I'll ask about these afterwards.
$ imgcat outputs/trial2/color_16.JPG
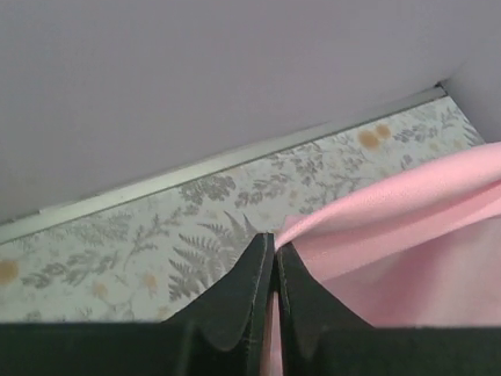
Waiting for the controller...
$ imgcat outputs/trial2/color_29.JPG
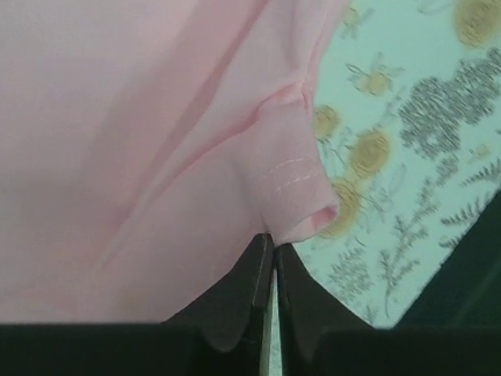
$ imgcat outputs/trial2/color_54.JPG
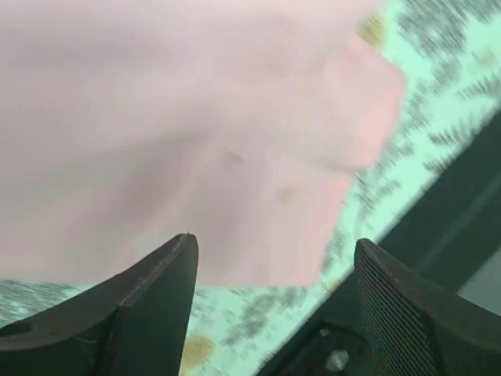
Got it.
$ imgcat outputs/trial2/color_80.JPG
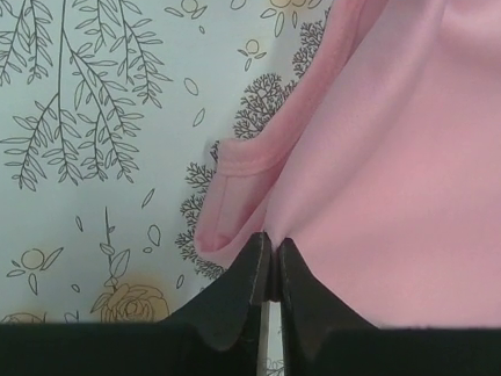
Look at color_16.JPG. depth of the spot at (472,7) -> Estimated at 69.5 cm.
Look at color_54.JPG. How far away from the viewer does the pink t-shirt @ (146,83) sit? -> I'd say 19.9 cm.
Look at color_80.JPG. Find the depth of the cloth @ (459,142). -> Looks like 17.3 cm.
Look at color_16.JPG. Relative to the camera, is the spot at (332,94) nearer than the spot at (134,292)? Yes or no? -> no
